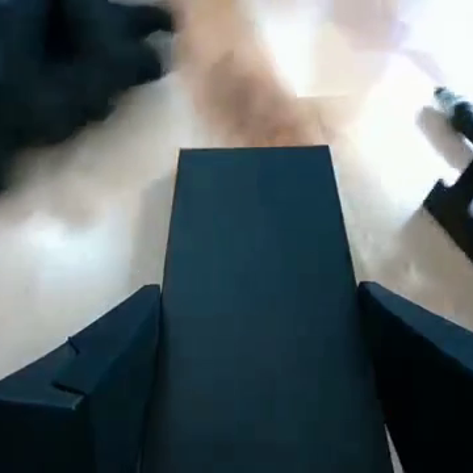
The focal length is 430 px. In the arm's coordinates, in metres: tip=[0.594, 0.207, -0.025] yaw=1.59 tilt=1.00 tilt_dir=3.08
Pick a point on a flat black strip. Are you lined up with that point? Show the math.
Flat black strip: at (255, 302)
Where the gripper would land if it went straight down: (274, 310)
Error right in the picture ~ -0.008 m
Error up in the picture ~ -0.006 m
Picture right, in the arm's axes = (cos(yaw), sin(yaw)) = (cos(1.59), sin(1.59)) = (-0.019, 1.000)
Picture up, in the arm's axes = (-sin(yaw), cos(yaw)) = (-1.000, -0.019)
Move = error right * picture right + error up * picture up = -0.008 * (-0.019, 1.000) + (-0.006) * (-1.000, -0.019) = (0.006, -0.008) m
Goal = tip + move = (0.594, 0.207) + (0.006, -0.008) = (0.600, 0.199) m
Length of the move = sqrt(0.006**2 + (-0.008)**2) = 0.010 m
Lined up (within 0.02 m)? 0.010 < 0.02, so yes
